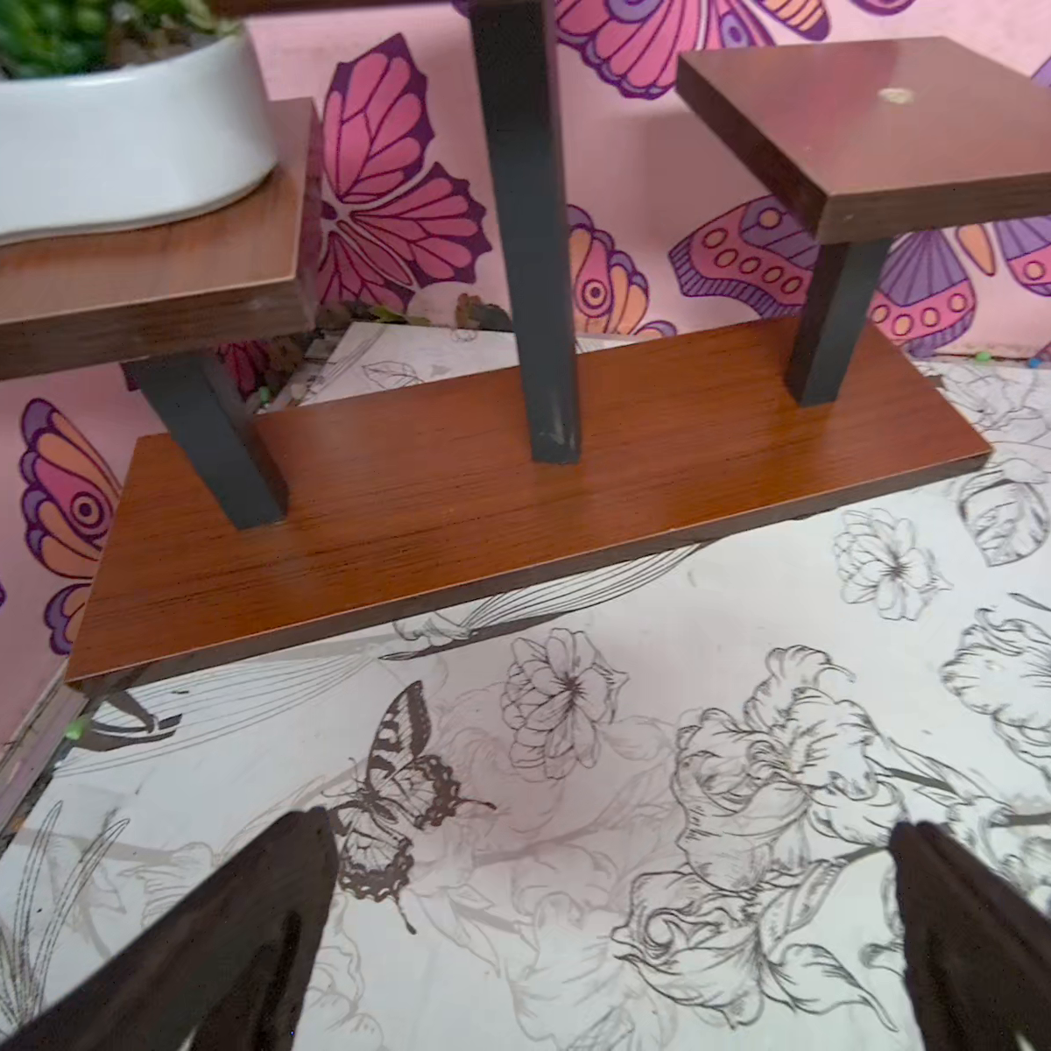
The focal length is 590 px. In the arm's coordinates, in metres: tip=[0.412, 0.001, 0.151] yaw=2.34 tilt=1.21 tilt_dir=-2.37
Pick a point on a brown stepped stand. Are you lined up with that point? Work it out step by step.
Brown stepped stand: pixel (326, 519)
Where the gripper would land if lowered straight down: (613, 974)
Error right in the image ≈ -0.146 m
Error up in the image ≈ 0.174 m
Image right, in the arm's axes = (cos(yaw), sin(yaw)) = (cos(2.34), sin(2.34)) = (-0.696, 0.718)
Image up, in the arm's axes = (-sin(yaw), cos(yaw)) = (-0.718, -0.696)
Move = error right · image right + error up · image up = -0.146 · (-0.696, 0.718) + 0.174 · (-0.718, -0.696) = (-0.023, -0.226) m
Goal = tip + move = (0.412, 0.001) + (-0.023, -0.226) = (0.389, -0.225) m
Length of the move = √((-0.023)² + (-0.226)²) = 0.227 m
Lined up (within 0.02 m)? 0.227 ≥ 0.02, so no
